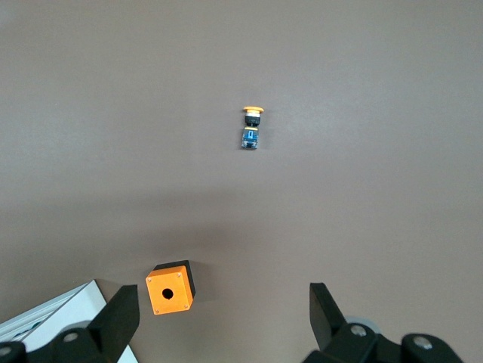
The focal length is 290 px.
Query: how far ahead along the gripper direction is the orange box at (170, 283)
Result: 373 mm
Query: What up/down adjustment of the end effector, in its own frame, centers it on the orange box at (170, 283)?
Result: 177 mm down
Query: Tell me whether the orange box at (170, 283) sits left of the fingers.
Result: Yes
